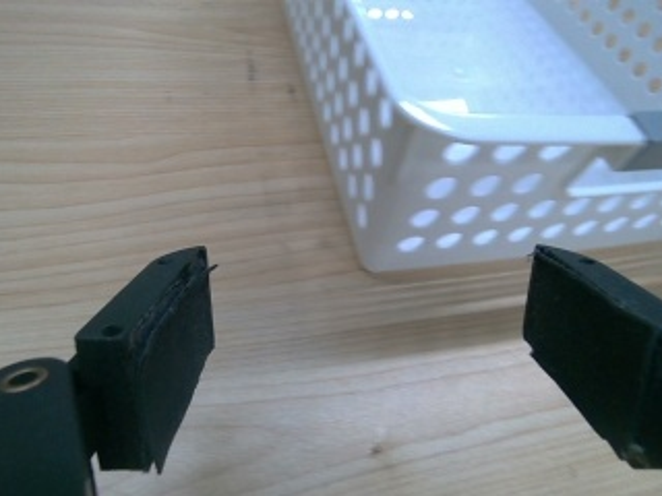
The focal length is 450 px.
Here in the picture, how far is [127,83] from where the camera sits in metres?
0.226

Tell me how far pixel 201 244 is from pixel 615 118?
14.3cm

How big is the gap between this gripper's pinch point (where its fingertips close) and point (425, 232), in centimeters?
4.9

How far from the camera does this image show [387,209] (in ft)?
0.465

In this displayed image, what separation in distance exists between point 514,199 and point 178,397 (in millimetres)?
119

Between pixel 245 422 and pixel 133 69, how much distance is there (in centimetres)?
19.2

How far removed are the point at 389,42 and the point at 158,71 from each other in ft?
0.462

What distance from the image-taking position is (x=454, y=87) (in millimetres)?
262

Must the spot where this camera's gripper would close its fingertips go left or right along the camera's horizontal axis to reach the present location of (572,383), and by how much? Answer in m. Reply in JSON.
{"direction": "right", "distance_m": 0.039}

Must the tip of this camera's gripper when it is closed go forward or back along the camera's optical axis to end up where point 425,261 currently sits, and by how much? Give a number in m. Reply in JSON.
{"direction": "forward", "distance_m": 0.060}

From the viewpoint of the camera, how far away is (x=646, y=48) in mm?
257

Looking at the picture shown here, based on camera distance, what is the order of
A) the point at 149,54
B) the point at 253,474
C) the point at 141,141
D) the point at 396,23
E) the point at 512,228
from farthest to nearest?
the point at 396,23, the point at 149,54, the point at 141,141, the point at 512,228, the point at 253,474

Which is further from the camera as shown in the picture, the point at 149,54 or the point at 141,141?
the point at 149,54

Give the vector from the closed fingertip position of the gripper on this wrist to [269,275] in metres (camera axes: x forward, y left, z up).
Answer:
(0.059, 0.031, -0.003)

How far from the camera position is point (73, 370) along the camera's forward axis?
6.4 cm

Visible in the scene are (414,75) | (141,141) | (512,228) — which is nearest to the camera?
(512,228)

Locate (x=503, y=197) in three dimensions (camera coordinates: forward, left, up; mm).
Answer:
(146, -56, 16)

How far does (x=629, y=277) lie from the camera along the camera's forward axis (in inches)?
7.80

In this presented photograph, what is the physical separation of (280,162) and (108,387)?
0.157 metres

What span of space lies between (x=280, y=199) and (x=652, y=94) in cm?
22.3

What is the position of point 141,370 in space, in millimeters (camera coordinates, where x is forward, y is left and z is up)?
(65, 28, -18)

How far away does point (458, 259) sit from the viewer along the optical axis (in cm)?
17.7

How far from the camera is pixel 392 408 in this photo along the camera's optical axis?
150 millimetres

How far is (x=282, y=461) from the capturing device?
0.135 metres

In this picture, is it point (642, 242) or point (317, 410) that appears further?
point (642, 242)

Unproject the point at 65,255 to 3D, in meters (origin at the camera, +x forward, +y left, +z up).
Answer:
(0.166, 0.100, -0.003)
